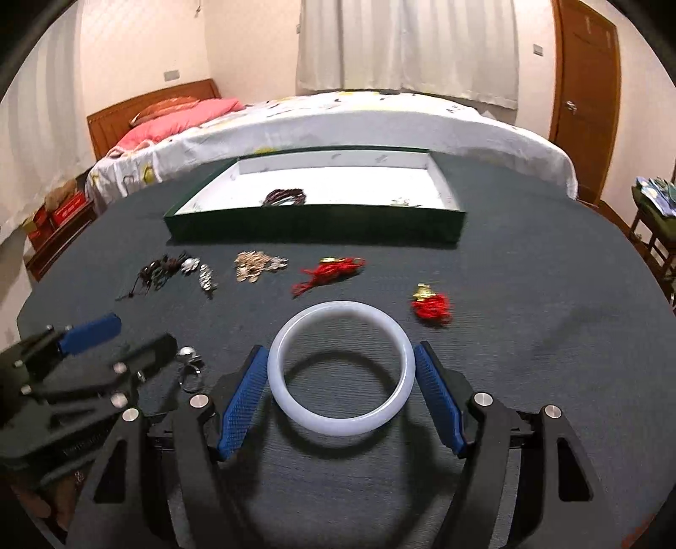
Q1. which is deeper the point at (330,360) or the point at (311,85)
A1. the point at (311,85)

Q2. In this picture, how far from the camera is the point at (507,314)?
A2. 6.4 inches

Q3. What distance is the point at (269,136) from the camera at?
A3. 23.4 inches

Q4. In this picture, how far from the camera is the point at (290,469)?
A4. 4.1 inches

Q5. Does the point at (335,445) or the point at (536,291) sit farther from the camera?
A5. the point at (536,291)

